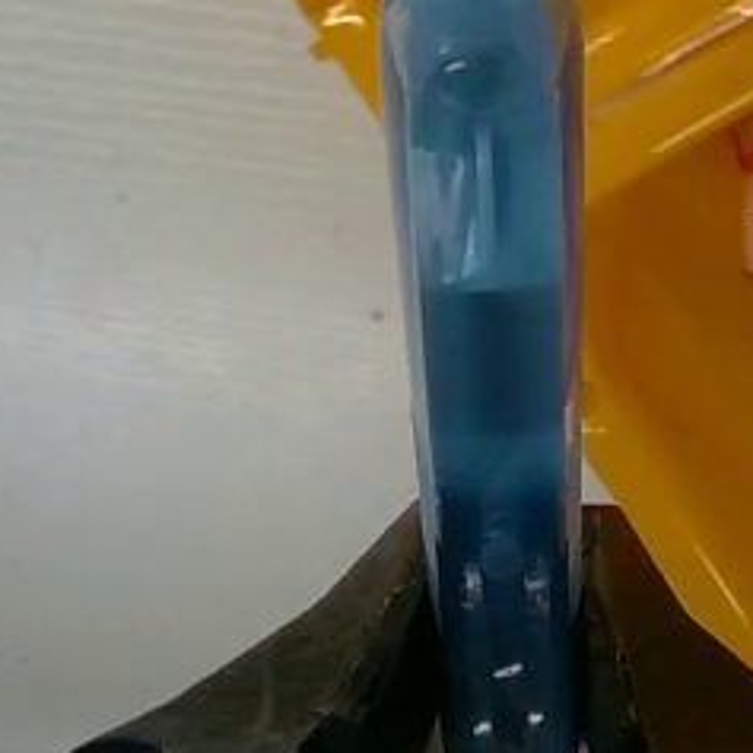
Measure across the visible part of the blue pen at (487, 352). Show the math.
Actual size ≈ 1.2 cm
Edges: (411, 352), (576, 352)
Size in pixels = 576 − 411 = 165 px
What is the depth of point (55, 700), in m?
0.320
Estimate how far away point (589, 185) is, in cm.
17.9
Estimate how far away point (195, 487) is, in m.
0.293
